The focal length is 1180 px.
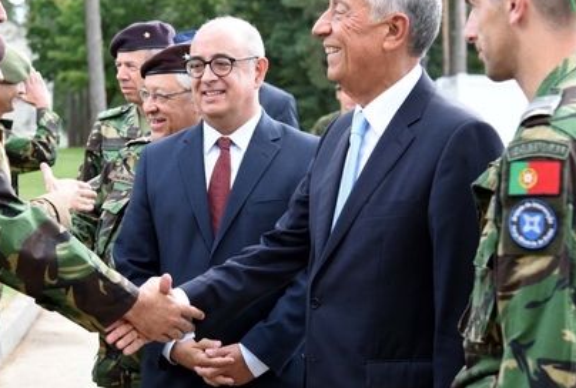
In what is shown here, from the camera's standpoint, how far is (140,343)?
12.8ft

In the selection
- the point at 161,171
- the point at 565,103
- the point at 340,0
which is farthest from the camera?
the point at 161,171

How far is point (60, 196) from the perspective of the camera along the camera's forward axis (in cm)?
442

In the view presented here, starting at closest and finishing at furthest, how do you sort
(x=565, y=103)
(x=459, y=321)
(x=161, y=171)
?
(x=565, y=103) → (x=459, y=321) → (x=161, y=171)

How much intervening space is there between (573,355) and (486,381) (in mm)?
305

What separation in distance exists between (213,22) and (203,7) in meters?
50.1

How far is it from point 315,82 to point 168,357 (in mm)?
40836

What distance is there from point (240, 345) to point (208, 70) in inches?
43.4

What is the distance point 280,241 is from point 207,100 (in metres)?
0.78

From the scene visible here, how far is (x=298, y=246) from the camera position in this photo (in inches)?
157

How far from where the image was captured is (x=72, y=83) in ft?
181

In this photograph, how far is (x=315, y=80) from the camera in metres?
44.9

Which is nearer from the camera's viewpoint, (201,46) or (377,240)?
(377,240)

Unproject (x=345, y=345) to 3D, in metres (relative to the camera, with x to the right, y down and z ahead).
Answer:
(0.16, 0.43, 3.33)

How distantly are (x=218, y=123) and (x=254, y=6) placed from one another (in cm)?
4485

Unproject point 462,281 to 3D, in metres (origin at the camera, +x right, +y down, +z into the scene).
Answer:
(0.46, 0.23, 3.14)

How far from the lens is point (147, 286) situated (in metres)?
3.91

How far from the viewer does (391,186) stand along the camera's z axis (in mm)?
3311

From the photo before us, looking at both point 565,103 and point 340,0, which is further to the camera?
point 340,0

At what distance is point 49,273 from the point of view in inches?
135

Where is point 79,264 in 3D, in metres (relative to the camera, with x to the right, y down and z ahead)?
(-0.61, 0.21, 3.48)

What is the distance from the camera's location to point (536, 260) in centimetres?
234

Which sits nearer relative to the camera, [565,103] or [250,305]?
[565,103]
